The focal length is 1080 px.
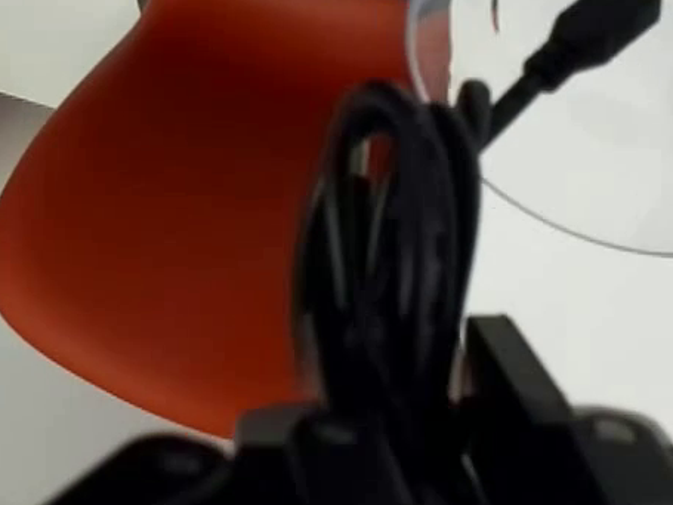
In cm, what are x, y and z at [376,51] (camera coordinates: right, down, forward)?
(2.8, -14.5, 78.1)

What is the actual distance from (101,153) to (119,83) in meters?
0.060

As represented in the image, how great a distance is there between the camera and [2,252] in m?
0.764

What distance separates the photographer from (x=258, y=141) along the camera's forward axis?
2.501ft

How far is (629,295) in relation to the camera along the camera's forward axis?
0.516m

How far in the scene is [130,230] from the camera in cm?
73.9

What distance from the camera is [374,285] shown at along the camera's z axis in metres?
0.152

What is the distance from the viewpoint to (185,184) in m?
0.752

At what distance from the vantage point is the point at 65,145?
77.5 cm

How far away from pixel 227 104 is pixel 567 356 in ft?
1.079

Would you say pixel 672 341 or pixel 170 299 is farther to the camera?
pixel 170 299

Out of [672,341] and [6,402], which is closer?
[672,341]

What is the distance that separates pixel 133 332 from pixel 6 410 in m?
0.448

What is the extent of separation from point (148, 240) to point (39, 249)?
0.082 m

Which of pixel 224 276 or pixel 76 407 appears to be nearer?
pixel 224 276

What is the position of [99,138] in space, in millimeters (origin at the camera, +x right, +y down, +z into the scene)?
(-172, -83, 773)

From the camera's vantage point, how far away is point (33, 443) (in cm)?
106.3
